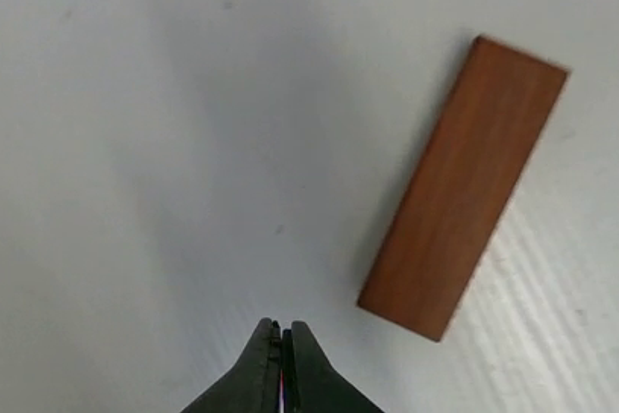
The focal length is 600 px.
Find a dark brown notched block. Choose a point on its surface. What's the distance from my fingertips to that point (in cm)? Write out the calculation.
Where the fingertips would meet: pixel (280, 335), depth ≈ 14.9 cm
Dark brown notched block: pixel (504, 93), depth ≈ 17.9 cm
Forward = object depth − fingertip depth = 17.9 − 14.9 = 3.0 cm
Right of the fingertips ≈ 6.7 cm
Down from the fingertips ≈ -6.8 cm
Total distance = √(forward² + right² + down²) = √(3.0² + 6.7² + (-6.8)²) = 10.0 cm
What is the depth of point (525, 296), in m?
0.189
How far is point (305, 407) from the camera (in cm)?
9.0
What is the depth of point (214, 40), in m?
0.196
